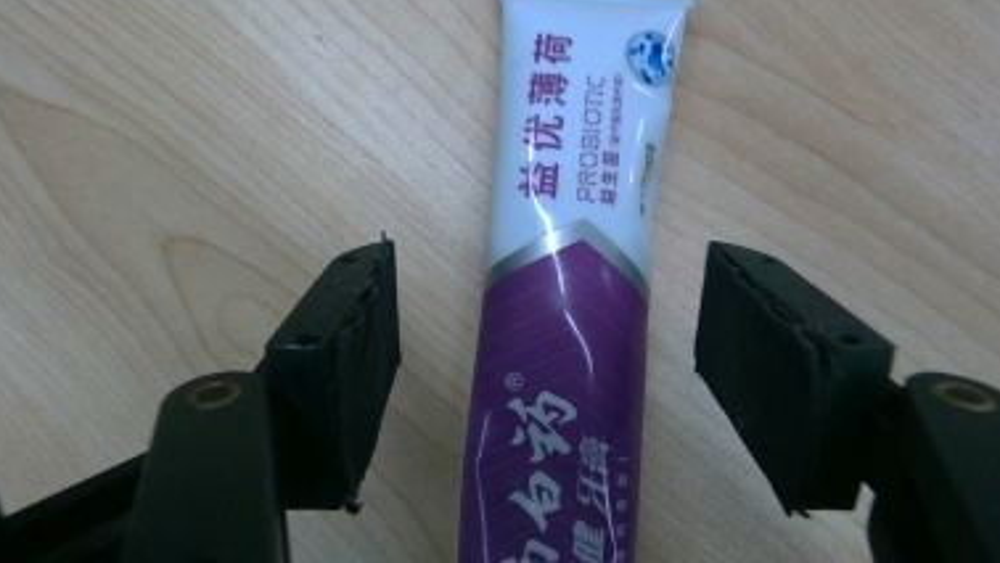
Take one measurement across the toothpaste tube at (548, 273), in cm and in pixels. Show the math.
Physical size ≈ 3.2 cm
Opposite edges: (490, 269), (645, 281)
Size in the image = sqrt((645 - 490)^2 + (281 - 269)^2) = 155 px
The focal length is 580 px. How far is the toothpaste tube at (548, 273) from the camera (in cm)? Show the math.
Depth = focal length * physical size / size in the image = 580 * 3.2 / 155 = 12.0 cm
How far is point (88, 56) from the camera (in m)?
0.137
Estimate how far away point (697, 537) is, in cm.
12.3
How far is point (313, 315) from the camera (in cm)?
7.4
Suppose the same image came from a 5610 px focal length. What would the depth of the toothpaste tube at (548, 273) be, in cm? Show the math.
Depth = focal length * physical size / size in the image = 5610 * 3.2 / 155 = 115.8 cm
